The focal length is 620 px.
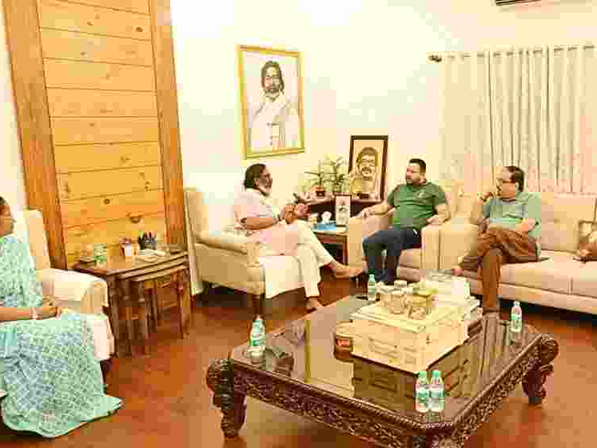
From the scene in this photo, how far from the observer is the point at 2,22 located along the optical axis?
366 centimetres

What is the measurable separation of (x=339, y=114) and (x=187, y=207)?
1.96m

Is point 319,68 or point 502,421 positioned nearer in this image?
point 502,421

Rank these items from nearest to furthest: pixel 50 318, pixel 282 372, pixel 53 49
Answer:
pixel 282 372 → pixel 50 318 → pixel 53 49

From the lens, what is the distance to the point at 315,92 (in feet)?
18.9

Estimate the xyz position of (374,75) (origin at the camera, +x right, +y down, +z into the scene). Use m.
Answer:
(0.70, -1.37, 5.67)

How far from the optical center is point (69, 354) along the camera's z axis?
303 cm

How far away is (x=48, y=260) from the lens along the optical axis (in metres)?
3.77

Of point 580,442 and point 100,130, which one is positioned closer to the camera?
point 580,442

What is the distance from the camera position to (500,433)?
2.71m

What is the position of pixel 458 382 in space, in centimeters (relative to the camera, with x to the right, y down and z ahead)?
(63, 63, 240)

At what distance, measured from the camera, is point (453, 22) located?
513cm

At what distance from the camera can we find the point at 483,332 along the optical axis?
291 cm

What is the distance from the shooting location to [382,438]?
2.24 meters

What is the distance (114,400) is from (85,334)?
1.25 feet

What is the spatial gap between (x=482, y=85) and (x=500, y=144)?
511 millimetres

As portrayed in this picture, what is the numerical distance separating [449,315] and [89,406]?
1.82 metres

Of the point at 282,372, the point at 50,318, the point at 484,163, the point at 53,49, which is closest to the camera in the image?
the point at 282,372

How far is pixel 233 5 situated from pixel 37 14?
5.28ft

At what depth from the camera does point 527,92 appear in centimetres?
474

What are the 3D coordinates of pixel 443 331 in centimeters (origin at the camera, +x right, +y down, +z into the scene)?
(61, 46, 258)

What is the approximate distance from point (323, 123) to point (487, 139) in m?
1.61

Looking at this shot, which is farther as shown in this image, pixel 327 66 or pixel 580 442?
pixel 327 66
